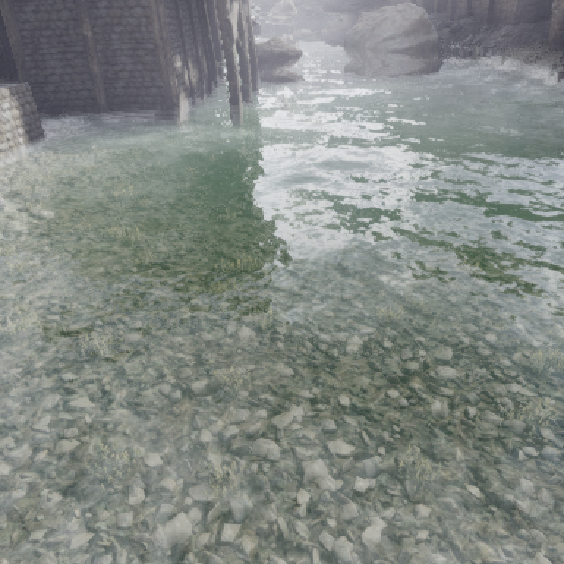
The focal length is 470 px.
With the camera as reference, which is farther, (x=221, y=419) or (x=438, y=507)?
(x=221, y=419)

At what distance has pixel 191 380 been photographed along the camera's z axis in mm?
5263

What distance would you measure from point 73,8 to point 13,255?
484 inches

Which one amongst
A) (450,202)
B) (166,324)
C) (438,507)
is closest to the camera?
(438,507)

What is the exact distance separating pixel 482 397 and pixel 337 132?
12.9m

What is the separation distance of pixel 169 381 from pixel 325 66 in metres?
31.3

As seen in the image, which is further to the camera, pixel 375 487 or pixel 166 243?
pixel 166 243

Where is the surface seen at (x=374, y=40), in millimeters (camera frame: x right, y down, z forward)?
(6486, -16809, 32416)

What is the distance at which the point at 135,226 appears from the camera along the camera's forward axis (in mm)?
9090

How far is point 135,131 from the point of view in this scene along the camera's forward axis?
1612 cm

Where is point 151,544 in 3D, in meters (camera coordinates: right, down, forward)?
(-0.99, 2.01, 3.63)

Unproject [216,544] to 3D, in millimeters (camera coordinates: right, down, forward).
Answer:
(-498, 2013, 3616)

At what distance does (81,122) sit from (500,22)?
29480mm

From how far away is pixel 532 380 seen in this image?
507 centimetres

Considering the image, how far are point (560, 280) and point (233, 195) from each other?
6674mm

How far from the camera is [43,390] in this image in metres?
5.16

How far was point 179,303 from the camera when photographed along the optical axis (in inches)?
261

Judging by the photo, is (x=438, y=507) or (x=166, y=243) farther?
(x=166, y=243)

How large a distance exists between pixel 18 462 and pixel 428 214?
7.97 meters

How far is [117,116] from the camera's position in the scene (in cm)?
1767

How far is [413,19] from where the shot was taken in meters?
30.6

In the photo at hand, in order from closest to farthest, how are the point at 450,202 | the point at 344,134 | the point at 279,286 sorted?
the point at 279,286, the point at 450,202, the point at 344,134

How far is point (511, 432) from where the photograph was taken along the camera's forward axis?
4441 millimetres
